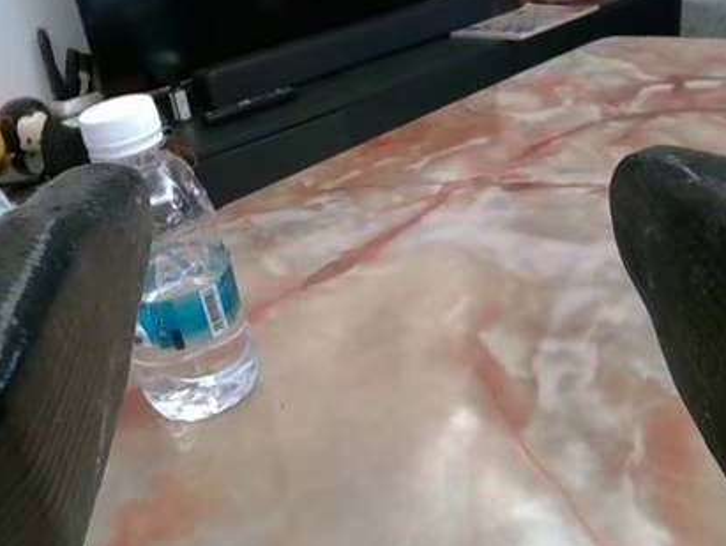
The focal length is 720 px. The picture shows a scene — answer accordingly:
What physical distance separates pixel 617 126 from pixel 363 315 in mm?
285

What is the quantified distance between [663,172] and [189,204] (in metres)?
0.213

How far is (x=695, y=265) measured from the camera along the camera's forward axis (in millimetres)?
84

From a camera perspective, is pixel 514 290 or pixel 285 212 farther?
pixel 285 212

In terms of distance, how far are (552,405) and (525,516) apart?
0.056 meters

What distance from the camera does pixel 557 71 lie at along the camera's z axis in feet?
2.290

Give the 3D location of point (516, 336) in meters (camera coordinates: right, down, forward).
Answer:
(0.068, 0.028, 0.333)

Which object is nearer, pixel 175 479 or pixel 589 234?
pixel 175 479

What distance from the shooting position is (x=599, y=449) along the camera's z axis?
26.7 centimetres

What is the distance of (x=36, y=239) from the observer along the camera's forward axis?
6.7cm

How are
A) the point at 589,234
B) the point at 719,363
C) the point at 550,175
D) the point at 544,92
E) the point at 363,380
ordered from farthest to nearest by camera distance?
1. the point at 544,92
2. the point at 550,175
3. the point at 589,234
4. the point at 363,380
5. the point at 719,363

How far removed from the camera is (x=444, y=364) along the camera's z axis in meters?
0.323

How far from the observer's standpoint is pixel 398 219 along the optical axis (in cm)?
46.0

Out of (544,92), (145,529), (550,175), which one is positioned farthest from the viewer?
(544,92)

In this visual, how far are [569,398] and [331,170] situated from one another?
0.318 meters

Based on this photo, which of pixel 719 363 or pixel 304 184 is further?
pixel 304 184

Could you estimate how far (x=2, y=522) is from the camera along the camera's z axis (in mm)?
61

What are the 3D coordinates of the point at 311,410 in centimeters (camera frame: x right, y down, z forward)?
(-2.3, 5.8, 30.8)

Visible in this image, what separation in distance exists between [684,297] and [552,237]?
327 mm

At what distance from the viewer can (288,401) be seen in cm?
31.7

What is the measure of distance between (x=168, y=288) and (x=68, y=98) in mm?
1275

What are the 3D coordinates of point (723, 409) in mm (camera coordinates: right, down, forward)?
(40, 15, 84)

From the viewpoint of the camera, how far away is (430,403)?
0.991ft
